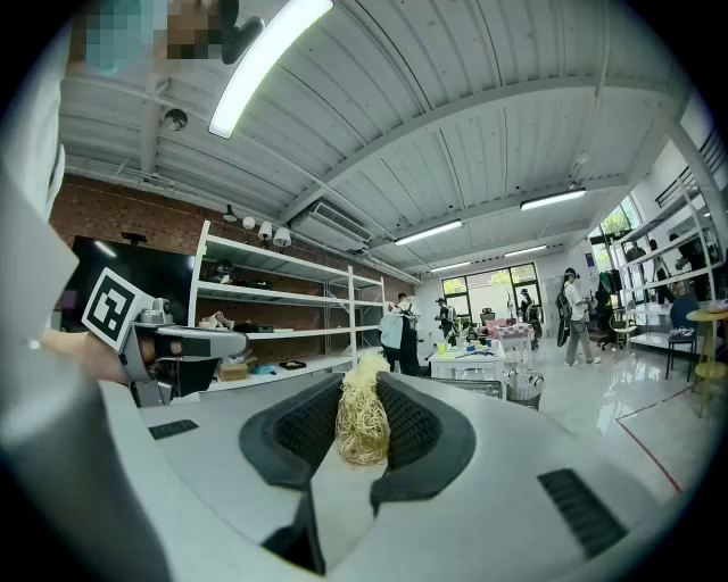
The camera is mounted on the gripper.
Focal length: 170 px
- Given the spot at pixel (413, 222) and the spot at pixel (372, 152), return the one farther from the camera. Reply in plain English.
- In this photo, of the spot at pixel (413, 222) and the spot at pixel (372, 152), the more distant one is the spot at pixel (413, 222).
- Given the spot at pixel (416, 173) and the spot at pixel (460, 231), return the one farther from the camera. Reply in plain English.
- In this photo, of the spot at pixel (416, 173) and the spot at pixel (460, 231), the more distant one is the spot at pixel (460, 231).
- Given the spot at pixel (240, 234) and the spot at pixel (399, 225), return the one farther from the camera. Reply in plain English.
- In this photo, of the spot at pixel (240, 234) and the spot at pixel (399, 225), the more distant one is the spot at pixel (399, 225).
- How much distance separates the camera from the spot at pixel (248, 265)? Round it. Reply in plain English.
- In this image, the depth of the spot at pixel (248, 265) is roughly 6 feet.
